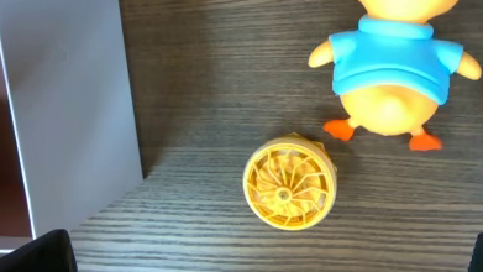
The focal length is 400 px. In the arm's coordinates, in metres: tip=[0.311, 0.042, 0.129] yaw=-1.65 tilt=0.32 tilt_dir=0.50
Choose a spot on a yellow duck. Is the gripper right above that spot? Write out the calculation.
Yellow duck: at (395, 66)
Going straight down, the gripper lands at: (320, 124)
Error right in the picture ~ 0.035 m
Error up in the picture ~ 0.038 m
Picture right, in the arm's axes = (cos(yaw), sin(yaw)) = (cos(-1.65), sin(-1.65)) = (-0.079, -0.997)
Picture up, in the arm's axes = (-sin(yaw), cos(yaw)) = (0.997, -0.079)
Move = error right * picture right + error up * picture up = 0.035 * (-0.079, -0.997) + 0.038 * (0.997, -0.079) = (0.035, -0.038) m
Target = tip + move = (0.311, 0.042) + (0.035, -0.038) = (0.346, 0.004) m
Length of the move = sqrt(0.035**2 + (-0.038)**2) = 0.052 m
Lined up (within 0.02 m)? 0.052 >= 0.02, so no
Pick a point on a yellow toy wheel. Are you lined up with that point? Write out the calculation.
Yellow toy wheel: at (292, 172)
Going straight down, the gripper lands at: (320, 124)
Error right in the picture ~ -0.013 m
Error up in the picture ~ -0.022 m
Picture right, in the arm's axes = (cos(yaw), sin(yaw)) = (cos(-1.65), sin(-1.65)) = (-0.079, -0.997)
Picture up, in the arm's axes = (-sin(yaw), cos(yaw)) = (0.997, -0.079)
Move = error right * picture right + error up * picture up = -0.013 * (-0.079, -0.997) + (-0.022) * (0.997, -0.079) = (-0.021, 0.015) m
Target = tip + move = (0.311, 0.042) + (-0.021, 0.015) = (0.290, 0.057) m
Length of the move = sqrt((-0.021)**2 + 0.015**2) = 0.026 m
Lined up (within 0.02 m)? 0.026 >= 0.02, so no
